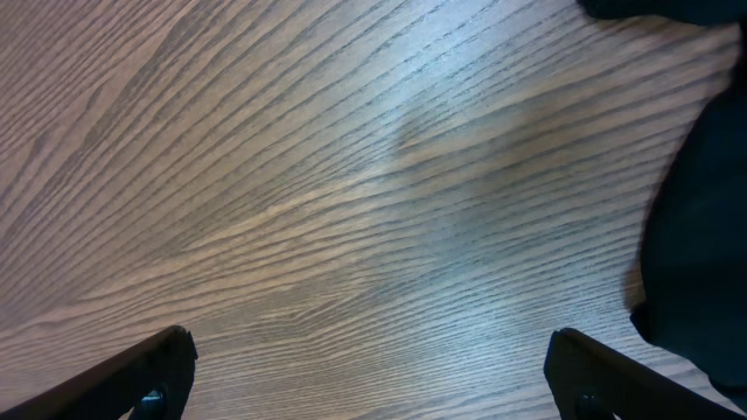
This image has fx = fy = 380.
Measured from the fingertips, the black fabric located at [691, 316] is 172 mm away.
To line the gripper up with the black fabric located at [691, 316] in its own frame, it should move 150 mm to the right and 48 mm down.
